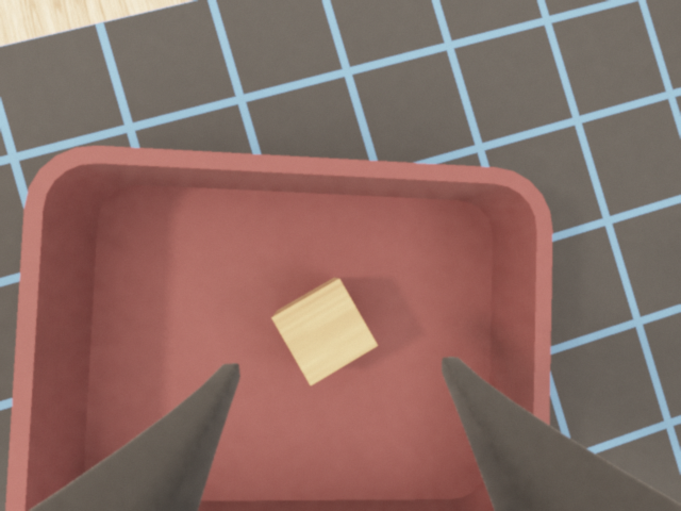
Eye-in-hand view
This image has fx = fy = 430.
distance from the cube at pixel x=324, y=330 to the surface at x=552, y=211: 13.8 centimeters
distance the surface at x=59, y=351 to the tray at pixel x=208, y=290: 6.4 centimeters
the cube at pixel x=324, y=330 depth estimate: 17.8 centimeters
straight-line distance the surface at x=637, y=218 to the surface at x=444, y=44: 13.8 centimeters
